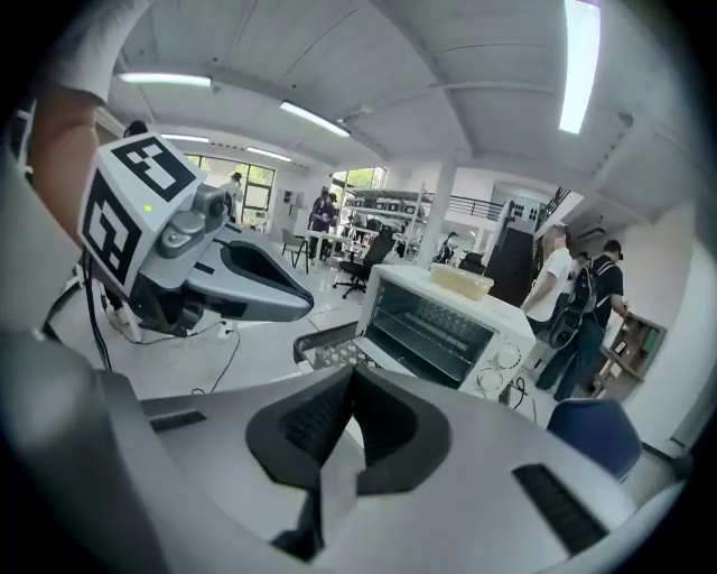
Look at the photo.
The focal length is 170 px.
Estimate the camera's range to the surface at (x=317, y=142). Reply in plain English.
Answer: The surface at (x=317, y=142) has a depth from the camera of 3.4 m.
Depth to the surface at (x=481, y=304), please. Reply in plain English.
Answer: The surface at (x=481, y=304) lies at roughly 0.4 m from the camera.
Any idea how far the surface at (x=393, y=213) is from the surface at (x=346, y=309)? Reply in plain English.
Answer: The straight-line distance between the surface at (x=393, y=213) and the surface at (x=346, y=309) is 2.0 m.
